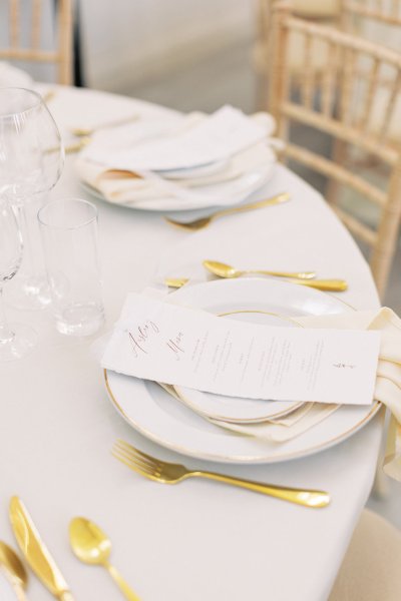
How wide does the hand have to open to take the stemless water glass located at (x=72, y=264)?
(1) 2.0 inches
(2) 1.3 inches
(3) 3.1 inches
(1) 2.0 inches
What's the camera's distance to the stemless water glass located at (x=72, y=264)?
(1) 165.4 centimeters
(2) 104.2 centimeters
(2) 104.2 centimeters
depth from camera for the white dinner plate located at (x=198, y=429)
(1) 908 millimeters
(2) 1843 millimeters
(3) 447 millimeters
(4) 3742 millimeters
(1) 908 millimeters
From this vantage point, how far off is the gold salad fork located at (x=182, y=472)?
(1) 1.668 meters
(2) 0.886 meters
(2) 0.886 meters
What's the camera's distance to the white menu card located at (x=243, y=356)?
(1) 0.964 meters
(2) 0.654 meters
(1) 0.964 meters
